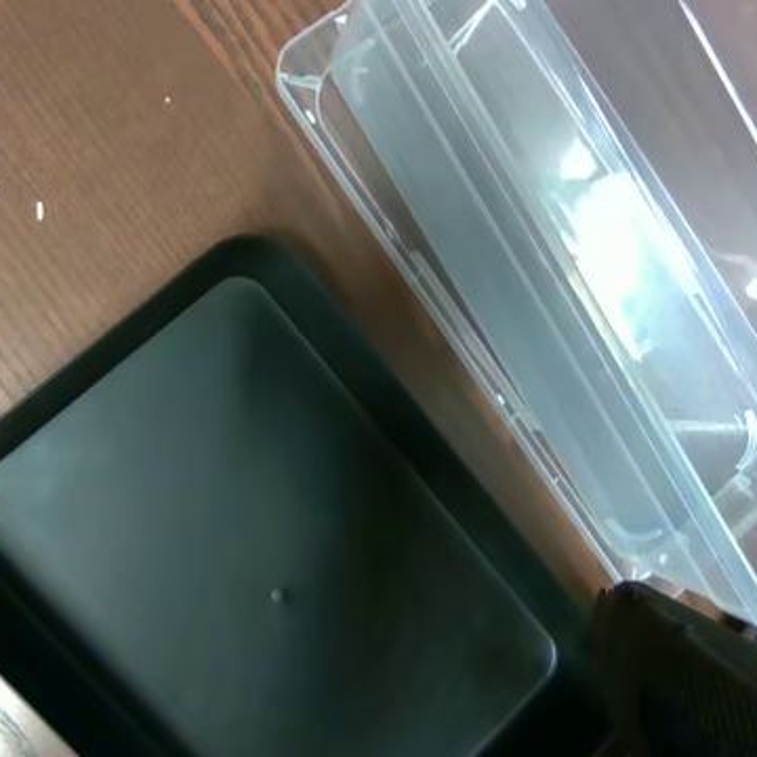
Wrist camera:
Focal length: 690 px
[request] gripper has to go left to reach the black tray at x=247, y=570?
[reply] yes
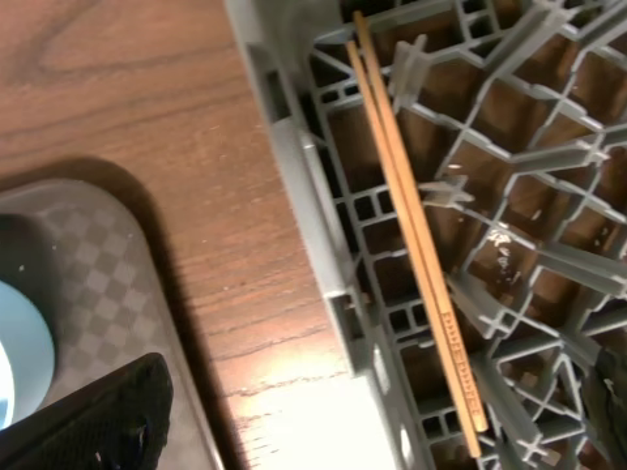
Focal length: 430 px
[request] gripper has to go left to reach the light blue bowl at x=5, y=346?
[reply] yes
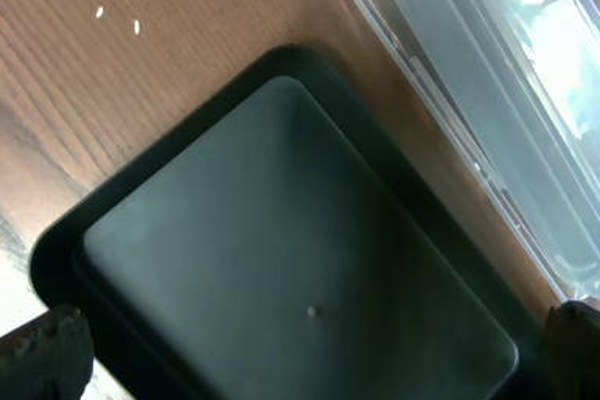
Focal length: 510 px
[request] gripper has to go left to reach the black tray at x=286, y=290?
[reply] yes
